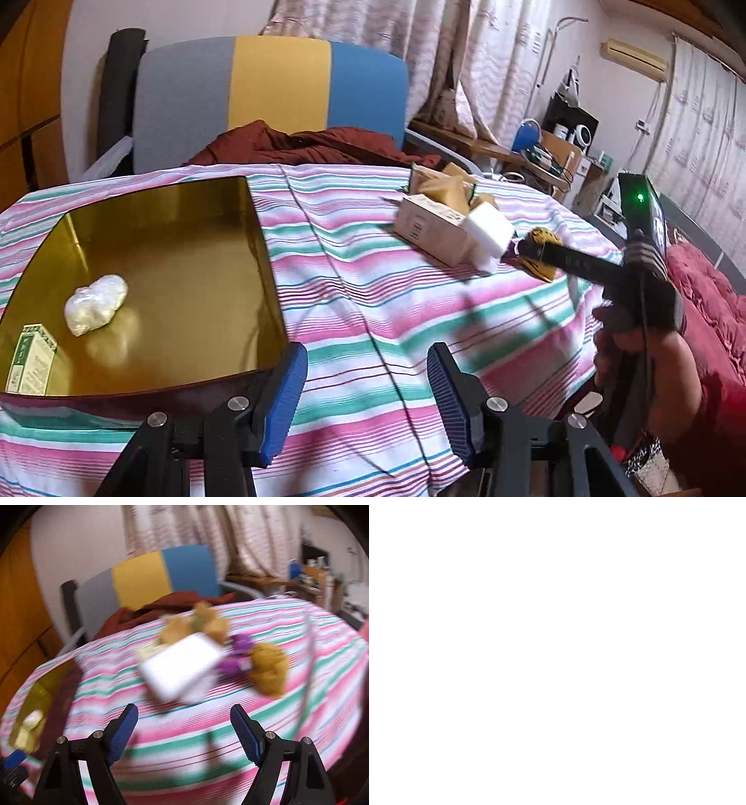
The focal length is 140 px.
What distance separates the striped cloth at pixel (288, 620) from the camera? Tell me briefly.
Maybe 323 mm.
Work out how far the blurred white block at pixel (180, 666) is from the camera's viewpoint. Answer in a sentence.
I'd say 158 mm.
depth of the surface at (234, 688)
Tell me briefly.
Somewhere near 194 mm.
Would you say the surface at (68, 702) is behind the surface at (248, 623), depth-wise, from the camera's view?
no
